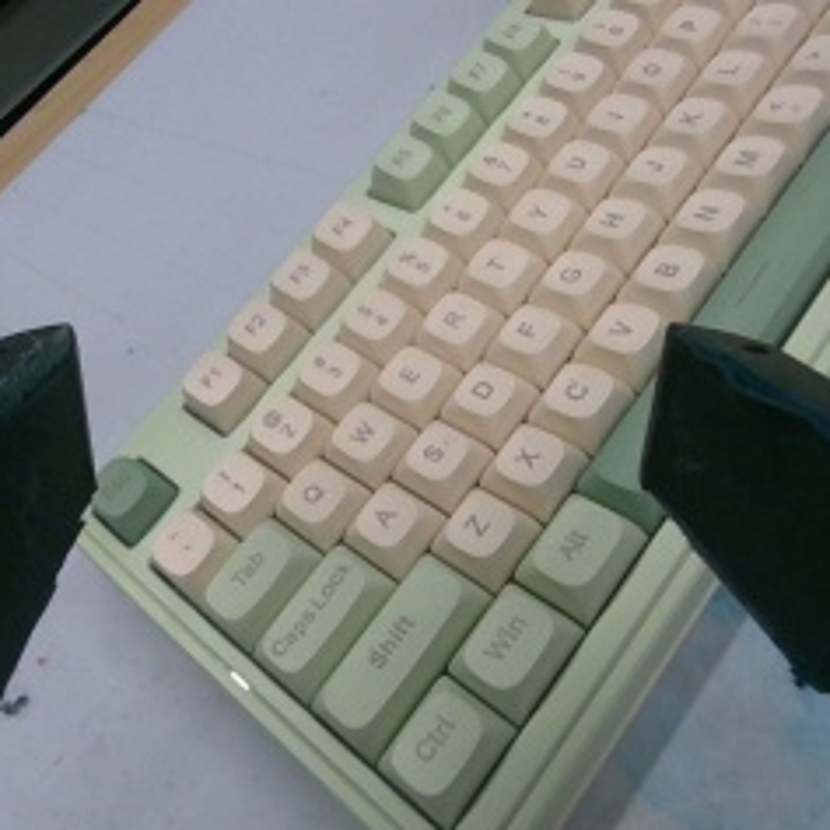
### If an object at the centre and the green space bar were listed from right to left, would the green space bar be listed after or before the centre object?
before

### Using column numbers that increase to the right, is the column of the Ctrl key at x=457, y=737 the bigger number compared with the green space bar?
no

